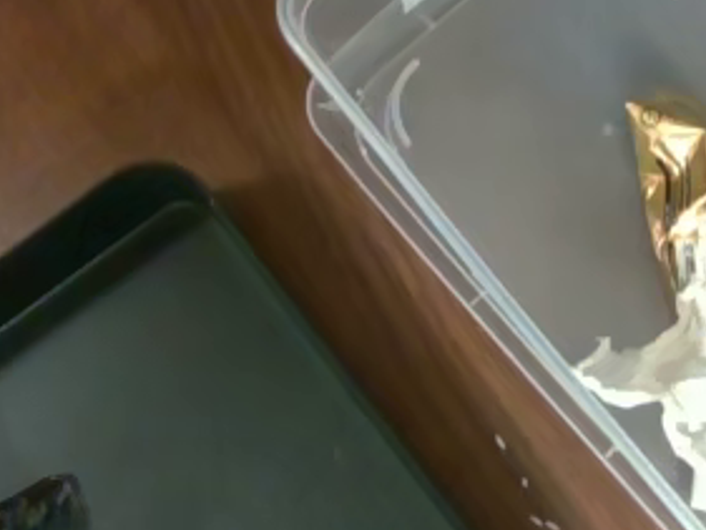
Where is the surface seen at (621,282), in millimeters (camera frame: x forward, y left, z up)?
(338, -115, -8)

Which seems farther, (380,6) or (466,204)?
(466,204)

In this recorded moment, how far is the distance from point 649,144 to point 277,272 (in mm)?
165

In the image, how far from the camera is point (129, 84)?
0.372 meters

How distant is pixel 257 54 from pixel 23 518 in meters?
0.301

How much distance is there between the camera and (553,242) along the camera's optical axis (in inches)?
13.50

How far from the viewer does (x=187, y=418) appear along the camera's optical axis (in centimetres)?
35.6

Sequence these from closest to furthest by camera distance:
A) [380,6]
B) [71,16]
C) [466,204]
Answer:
[380,6], [466,204], [71,16]

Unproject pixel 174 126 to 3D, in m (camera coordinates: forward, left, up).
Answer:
(0.368, 0.075, 0.060)

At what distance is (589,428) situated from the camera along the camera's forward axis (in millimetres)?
337

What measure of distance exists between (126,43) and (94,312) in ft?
0.384

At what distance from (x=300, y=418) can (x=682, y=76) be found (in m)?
0.222

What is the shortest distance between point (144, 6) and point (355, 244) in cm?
14.1

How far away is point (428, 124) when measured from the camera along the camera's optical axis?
35.3cm

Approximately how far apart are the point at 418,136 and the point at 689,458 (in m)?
0.172

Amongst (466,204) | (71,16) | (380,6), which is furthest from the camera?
(71,16)

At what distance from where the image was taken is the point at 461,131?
35.1cm

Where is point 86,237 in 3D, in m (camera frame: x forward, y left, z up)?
(0.349, 0.104, 0.012)

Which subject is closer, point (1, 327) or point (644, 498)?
point (644, 498)

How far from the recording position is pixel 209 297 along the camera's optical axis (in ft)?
1.174

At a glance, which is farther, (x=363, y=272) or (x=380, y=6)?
(x=363, y=272)

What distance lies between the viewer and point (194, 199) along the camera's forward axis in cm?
35.5

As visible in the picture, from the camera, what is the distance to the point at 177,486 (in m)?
0.354
